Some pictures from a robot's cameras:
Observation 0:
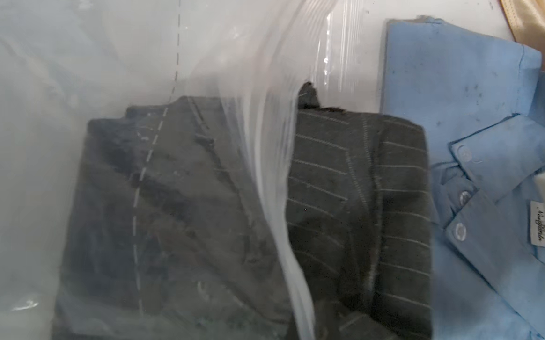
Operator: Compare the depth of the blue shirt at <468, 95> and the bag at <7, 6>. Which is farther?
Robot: The farther one is the blue shirt.
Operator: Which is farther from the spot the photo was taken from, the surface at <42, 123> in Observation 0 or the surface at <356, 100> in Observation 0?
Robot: The surface at <356, 100> in Observation 0 is deeper.
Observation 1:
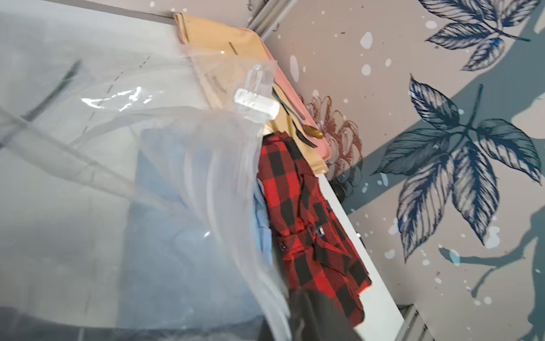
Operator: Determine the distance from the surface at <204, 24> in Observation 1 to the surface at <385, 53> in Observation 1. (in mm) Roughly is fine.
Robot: Straight line: 403 mm.
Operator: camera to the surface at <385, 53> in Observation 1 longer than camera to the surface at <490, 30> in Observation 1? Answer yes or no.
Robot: yes
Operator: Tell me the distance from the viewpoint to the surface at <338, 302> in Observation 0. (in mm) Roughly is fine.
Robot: Somewhere near 144 mm.
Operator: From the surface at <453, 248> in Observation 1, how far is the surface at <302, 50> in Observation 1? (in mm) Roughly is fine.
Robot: roughly 544 mm
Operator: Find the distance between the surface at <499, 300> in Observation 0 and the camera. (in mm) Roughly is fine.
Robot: About 211 mm.
